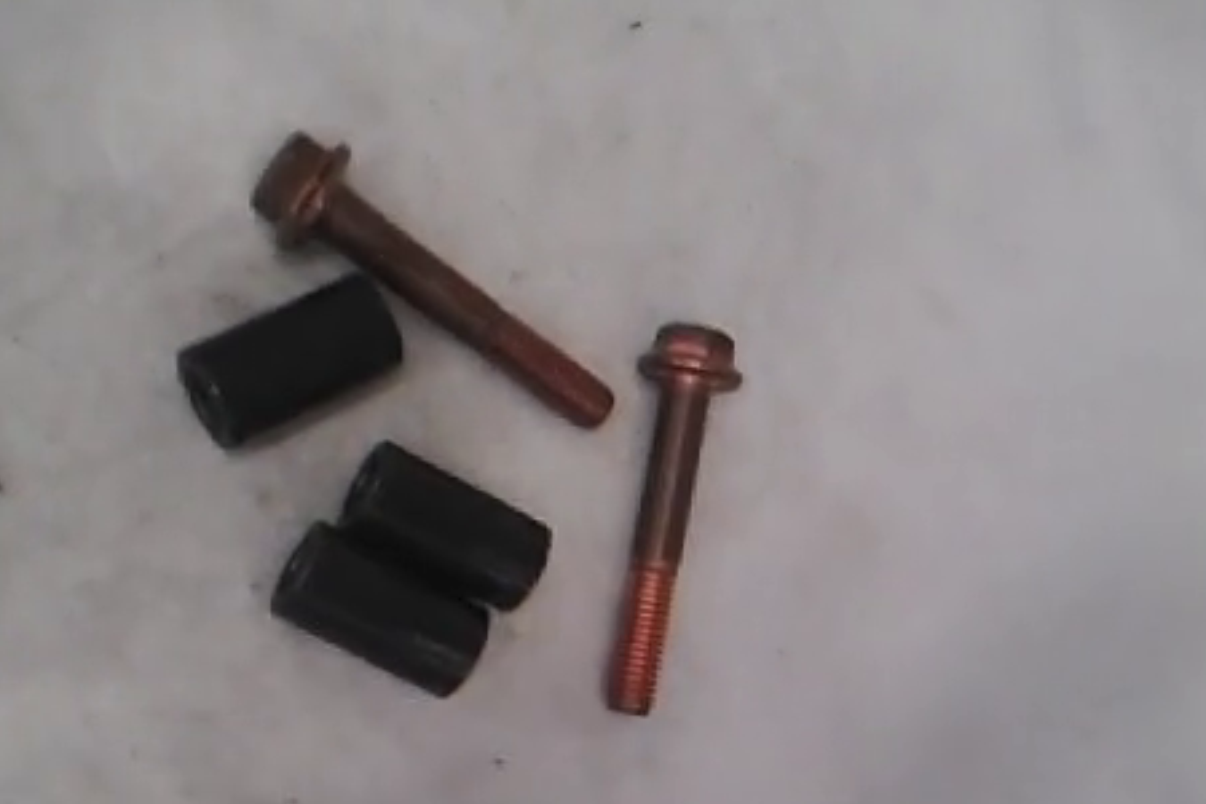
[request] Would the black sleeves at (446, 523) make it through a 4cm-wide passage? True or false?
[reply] True.
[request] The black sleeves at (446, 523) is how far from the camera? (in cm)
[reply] It's 22.6cm away.
